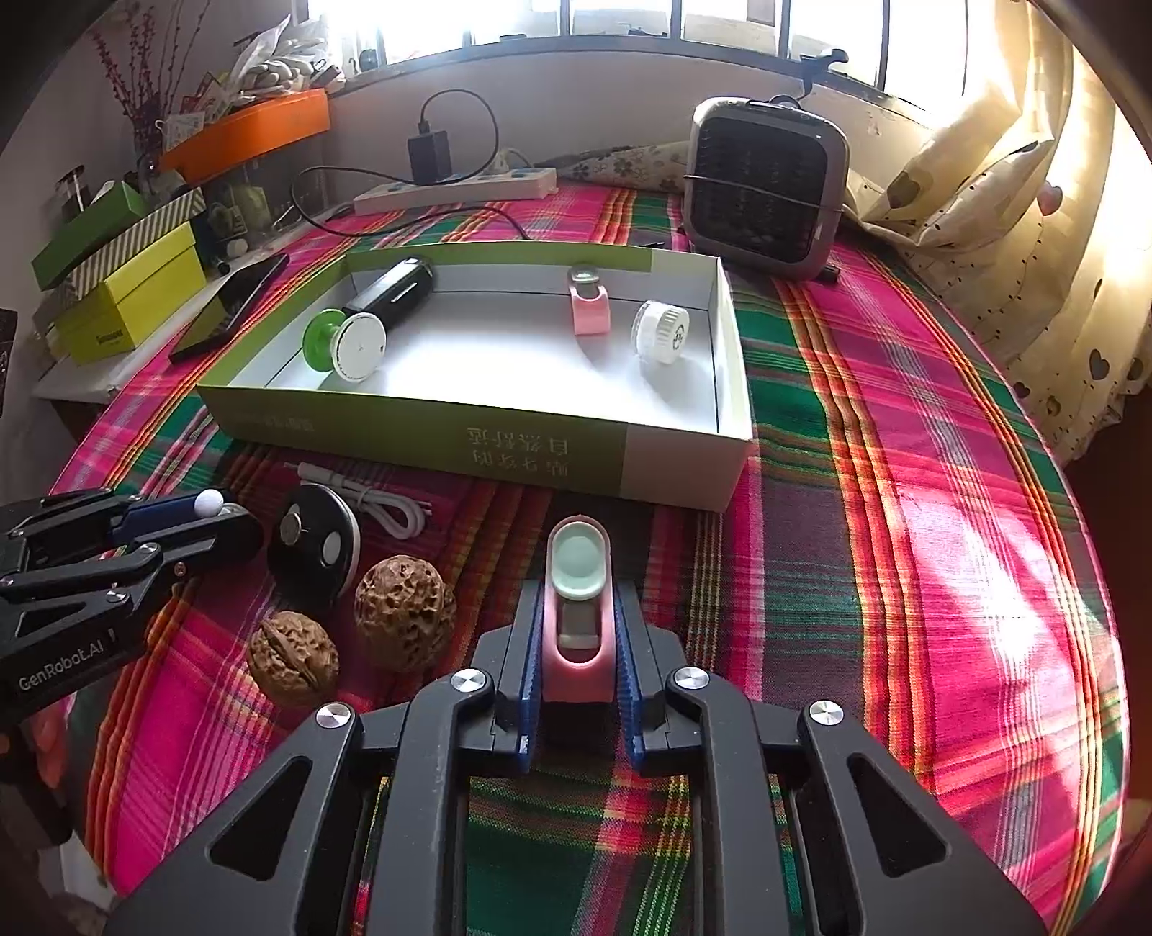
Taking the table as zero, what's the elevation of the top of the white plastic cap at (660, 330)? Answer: 2.9 cm
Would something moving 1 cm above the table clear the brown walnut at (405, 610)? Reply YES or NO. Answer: NO
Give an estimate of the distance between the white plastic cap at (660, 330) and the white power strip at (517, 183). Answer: 35.9 cm
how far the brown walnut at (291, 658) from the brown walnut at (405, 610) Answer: 3.7 cm
